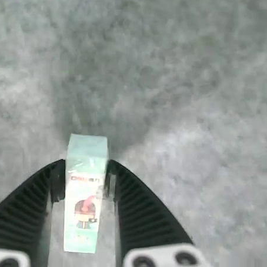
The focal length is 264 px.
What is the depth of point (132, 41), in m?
0.108
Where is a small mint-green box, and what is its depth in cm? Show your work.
Position in the image: (82, 214)
Opposite edges: (65, 191), (101, 196)
Size in the image = √((101 − 65)² + (196 − 191)²) = 36 px
Physical size ≈ 1.7 cm
Depth = focal length × physical size ÷ size in the image = 264 × 1.7 ÷ 36 = 12.5 cm
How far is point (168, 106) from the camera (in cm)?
12.3
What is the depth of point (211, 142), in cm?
13.4
